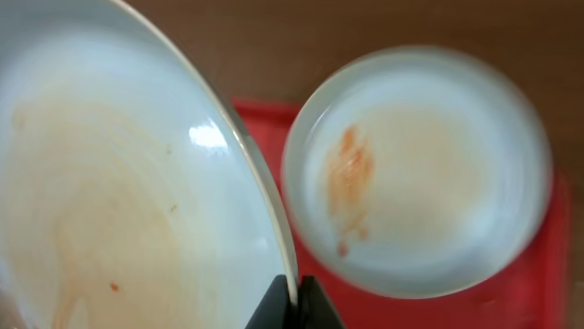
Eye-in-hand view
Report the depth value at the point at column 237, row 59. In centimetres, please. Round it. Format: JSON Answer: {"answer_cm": 36}
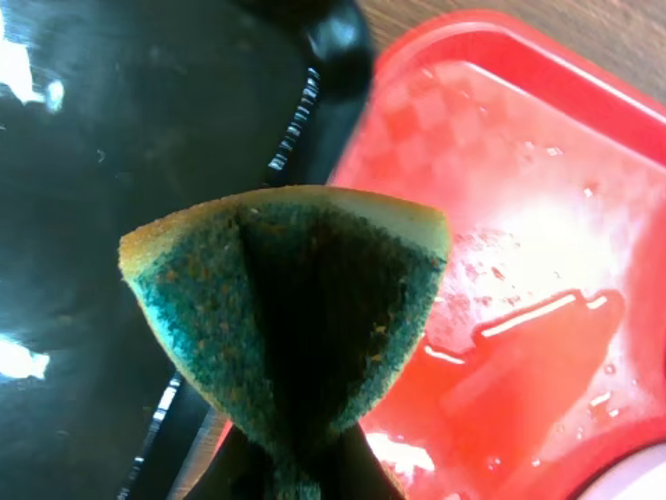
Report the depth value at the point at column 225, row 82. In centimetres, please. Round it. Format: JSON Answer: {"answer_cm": 15}
